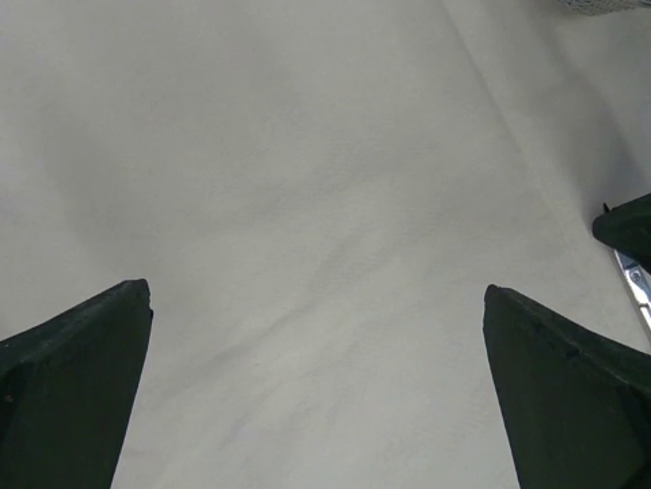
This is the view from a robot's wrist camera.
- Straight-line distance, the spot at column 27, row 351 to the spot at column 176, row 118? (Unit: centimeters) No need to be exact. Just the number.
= 23
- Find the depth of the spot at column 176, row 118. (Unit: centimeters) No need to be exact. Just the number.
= 31
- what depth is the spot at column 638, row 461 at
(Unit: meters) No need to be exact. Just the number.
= 0.08
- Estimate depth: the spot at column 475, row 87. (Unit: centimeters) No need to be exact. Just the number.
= 32
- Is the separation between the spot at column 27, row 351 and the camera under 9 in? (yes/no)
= Yes
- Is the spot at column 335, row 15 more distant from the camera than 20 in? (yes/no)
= No
